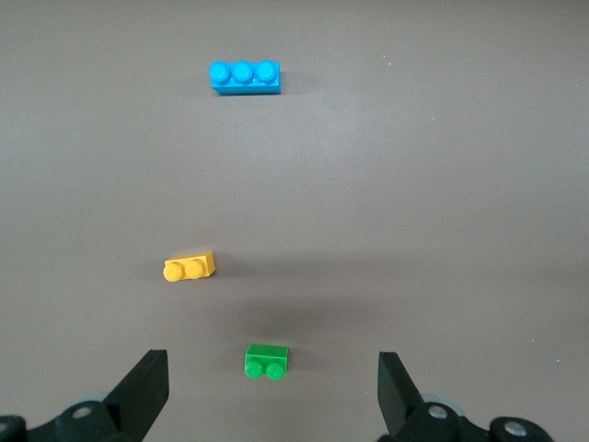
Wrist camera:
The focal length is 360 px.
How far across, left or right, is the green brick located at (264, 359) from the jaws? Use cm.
Left: 3.9 cm
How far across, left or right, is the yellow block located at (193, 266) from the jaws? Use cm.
Left: 13.9 cm
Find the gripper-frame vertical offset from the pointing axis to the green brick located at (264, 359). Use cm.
Down: 17.0 cm
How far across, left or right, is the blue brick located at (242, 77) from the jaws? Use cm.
Left: 6.5 cm
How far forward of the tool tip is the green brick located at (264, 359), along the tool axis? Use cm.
35.4 cm
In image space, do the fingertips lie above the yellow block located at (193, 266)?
No
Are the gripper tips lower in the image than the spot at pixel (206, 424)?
No
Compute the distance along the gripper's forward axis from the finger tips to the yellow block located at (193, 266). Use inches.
13.6 in
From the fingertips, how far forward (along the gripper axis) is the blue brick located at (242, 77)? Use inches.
13.4 in
